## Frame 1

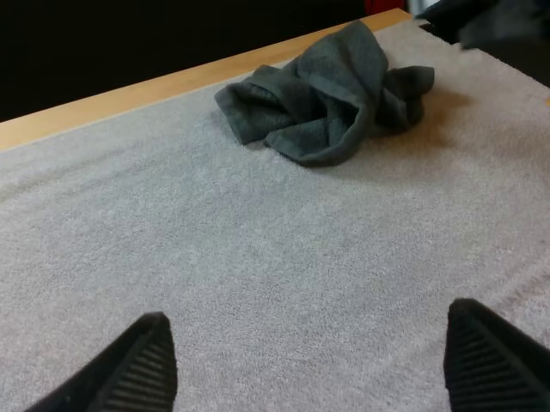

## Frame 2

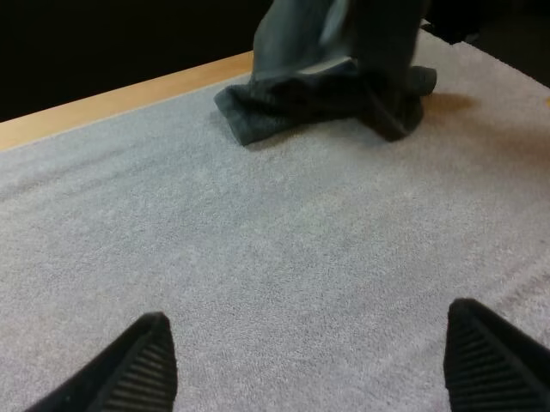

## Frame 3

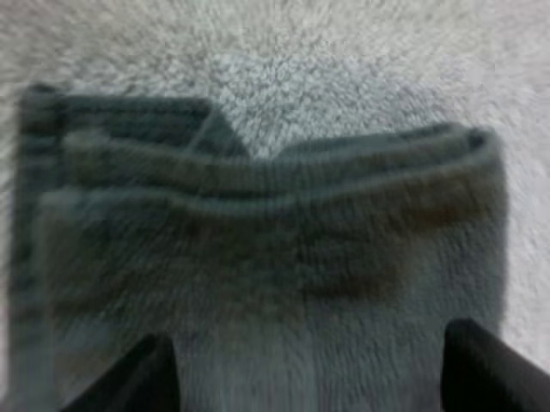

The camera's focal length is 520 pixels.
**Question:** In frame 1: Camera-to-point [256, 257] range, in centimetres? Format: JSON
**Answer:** {"value_cm": 48.1}

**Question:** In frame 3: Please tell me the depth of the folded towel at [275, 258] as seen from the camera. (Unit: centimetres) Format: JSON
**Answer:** {"value_cm": 11.5}

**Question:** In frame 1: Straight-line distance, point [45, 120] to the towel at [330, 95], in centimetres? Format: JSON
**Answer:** {"value_cm": 33.9}

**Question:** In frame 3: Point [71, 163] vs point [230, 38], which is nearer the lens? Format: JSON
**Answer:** {"value": "point [71, 163]"}

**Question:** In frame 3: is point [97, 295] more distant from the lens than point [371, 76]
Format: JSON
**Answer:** {"value": false}

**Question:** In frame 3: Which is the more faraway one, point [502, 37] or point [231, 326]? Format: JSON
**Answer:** {"value": "point [502, 37]"}

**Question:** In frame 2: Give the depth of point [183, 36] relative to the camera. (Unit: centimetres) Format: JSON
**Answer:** {"value_cm": 81.6}

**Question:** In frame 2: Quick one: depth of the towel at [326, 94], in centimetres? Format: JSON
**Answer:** {"value_cm": 59.0}

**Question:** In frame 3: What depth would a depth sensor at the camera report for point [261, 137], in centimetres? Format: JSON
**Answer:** {"value_cm": 13.9}

